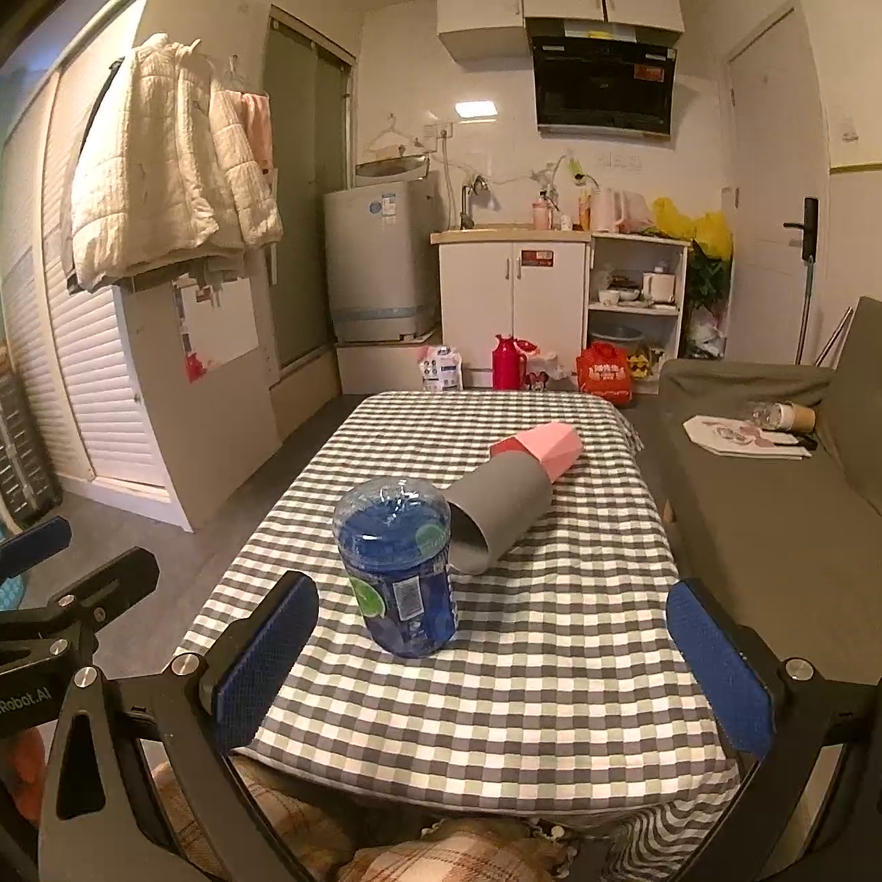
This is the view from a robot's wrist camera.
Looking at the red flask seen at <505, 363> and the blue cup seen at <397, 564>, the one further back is the red flask.
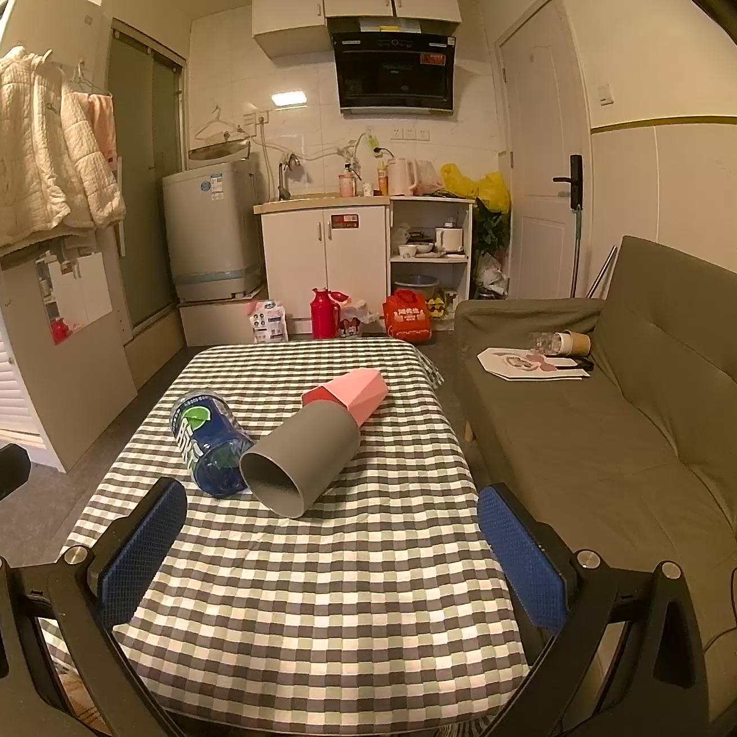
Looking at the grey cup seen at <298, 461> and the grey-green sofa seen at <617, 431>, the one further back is the grey-green sofa.
